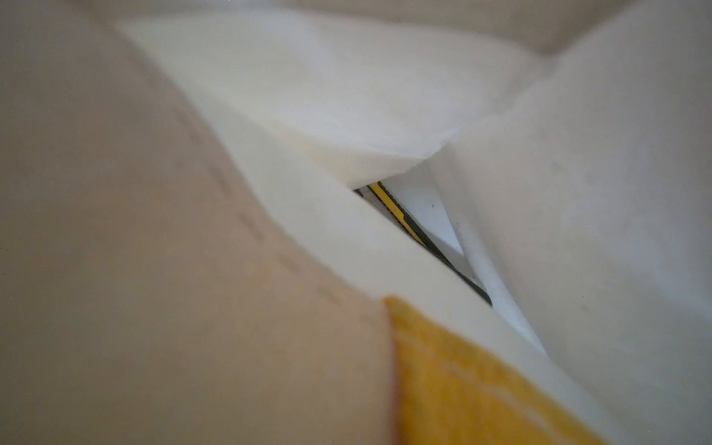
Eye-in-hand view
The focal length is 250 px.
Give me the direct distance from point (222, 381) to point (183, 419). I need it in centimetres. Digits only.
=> 1
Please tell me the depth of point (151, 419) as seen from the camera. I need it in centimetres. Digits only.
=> 6
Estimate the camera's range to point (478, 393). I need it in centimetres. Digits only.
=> 8
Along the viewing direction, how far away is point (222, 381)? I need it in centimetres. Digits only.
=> 7
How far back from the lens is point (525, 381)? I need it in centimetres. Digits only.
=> 8
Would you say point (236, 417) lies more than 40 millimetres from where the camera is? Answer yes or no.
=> Yes
